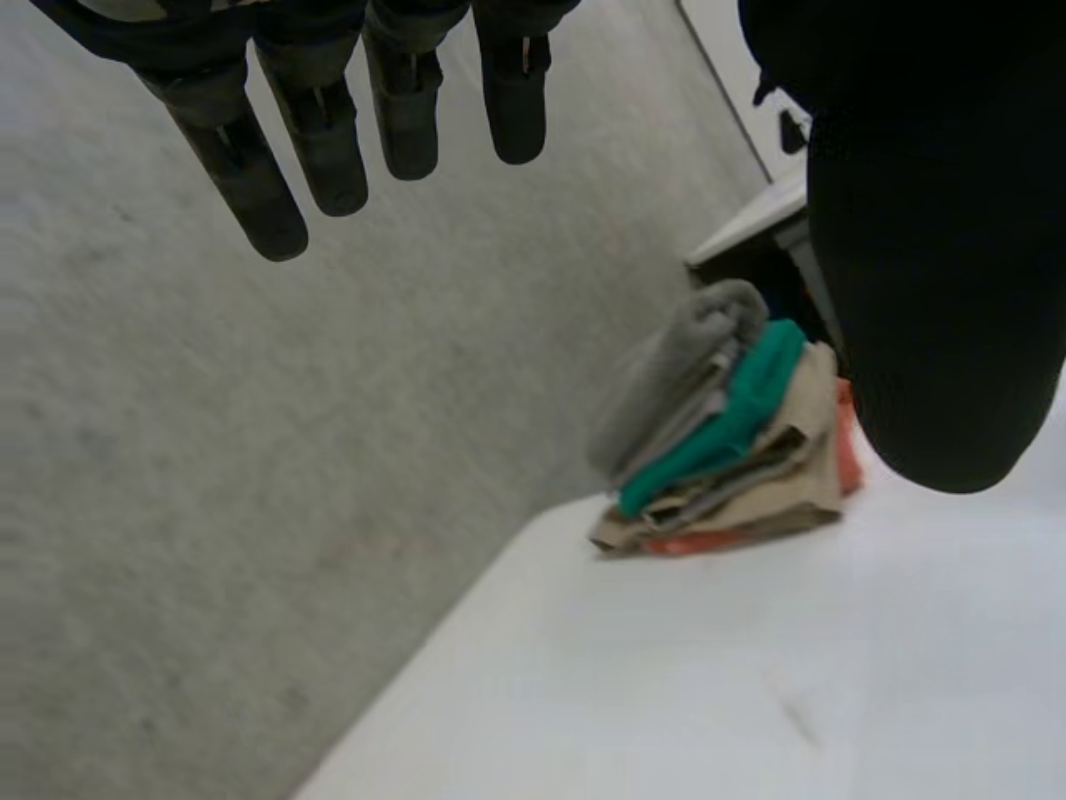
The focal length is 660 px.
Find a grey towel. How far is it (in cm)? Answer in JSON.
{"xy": [672, 367], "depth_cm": 57.9}
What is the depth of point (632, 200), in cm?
162.8
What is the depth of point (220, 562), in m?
0.665
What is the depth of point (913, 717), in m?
0.346
